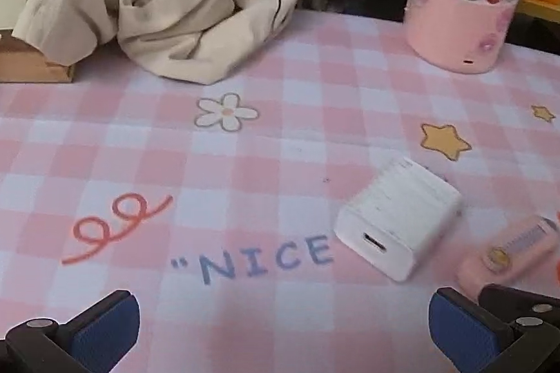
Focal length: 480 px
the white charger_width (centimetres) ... 4.2
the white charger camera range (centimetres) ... 22.1
